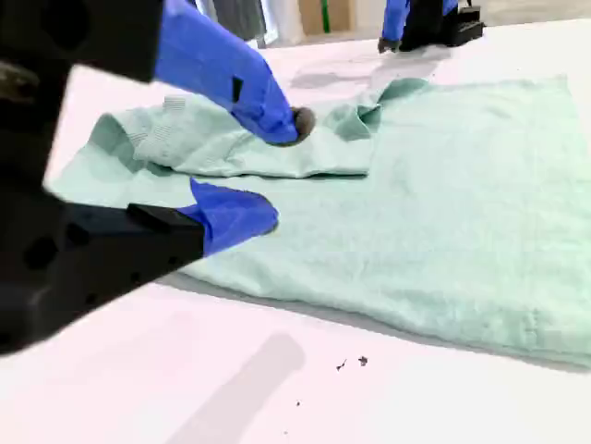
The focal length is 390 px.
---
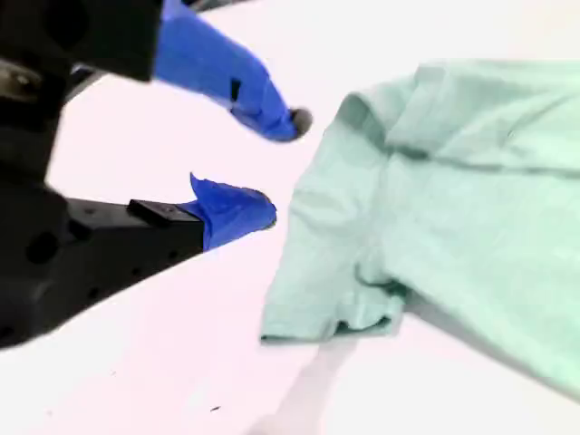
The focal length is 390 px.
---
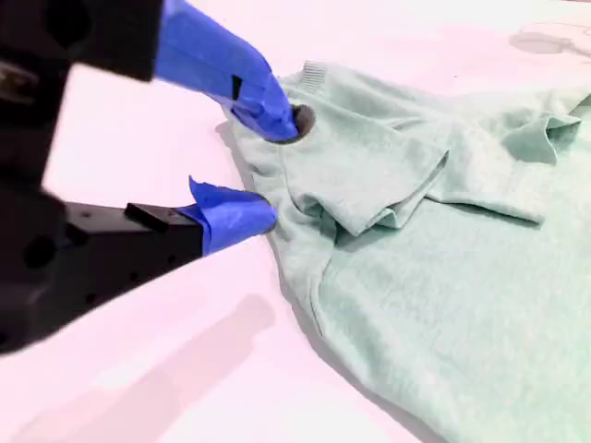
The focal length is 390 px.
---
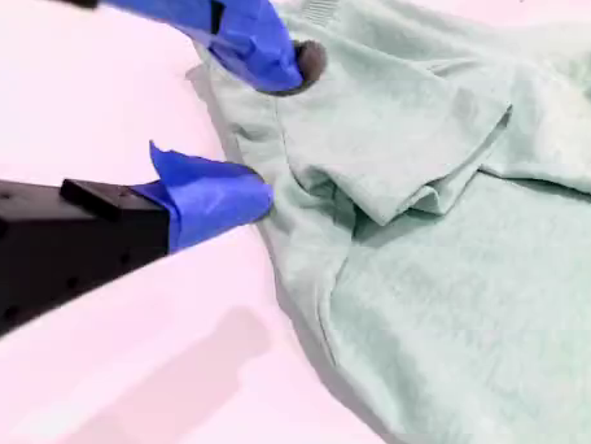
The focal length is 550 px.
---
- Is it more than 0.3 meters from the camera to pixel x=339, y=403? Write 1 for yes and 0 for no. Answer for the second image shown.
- 0
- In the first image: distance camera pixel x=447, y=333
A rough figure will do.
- 0.13 meters
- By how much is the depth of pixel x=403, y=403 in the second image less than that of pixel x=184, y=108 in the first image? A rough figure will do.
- 0.10 meters
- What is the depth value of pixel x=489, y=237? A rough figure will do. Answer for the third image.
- 0.15 meters
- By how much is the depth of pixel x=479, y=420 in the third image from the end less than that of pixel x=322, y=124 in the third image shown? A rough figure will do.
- 0.07 meters
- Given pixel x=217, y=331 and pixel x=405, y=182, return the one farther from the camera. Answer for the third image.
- Pixel x=405, y=182
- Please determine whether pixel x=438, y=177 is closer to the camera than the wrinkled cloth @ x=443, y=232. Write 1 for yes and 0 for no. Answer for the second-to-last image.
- 0
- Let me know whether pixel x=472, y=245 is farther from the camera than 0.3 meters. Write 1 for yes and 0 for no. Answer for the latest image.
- 0
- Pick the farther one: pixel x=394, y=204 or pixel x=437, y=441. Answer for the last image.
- Pixel x=394, y=204
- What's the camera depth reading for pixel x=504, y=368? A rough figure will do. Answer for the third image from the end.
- 0.13 meters
